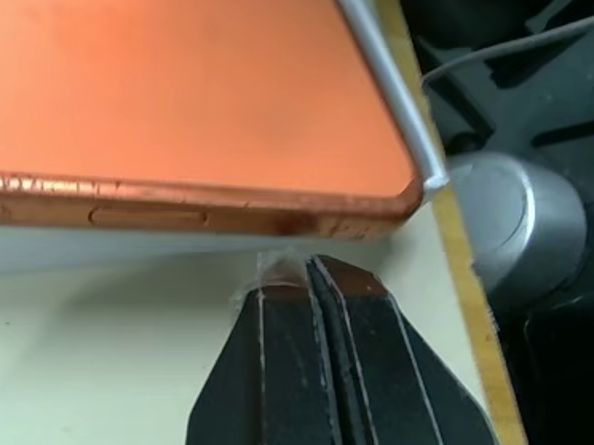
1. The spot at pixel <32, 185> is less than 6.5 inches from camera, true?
yes
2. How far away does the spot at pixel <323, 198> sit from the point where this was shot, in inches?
4.5
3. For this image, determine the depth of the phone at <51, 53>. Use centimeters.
11.3
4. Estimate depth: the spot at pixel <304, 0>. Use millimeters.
158
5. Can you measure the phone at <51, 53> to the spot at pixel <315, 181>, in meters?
0.054
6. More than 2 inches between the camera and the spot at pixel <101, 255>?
yes
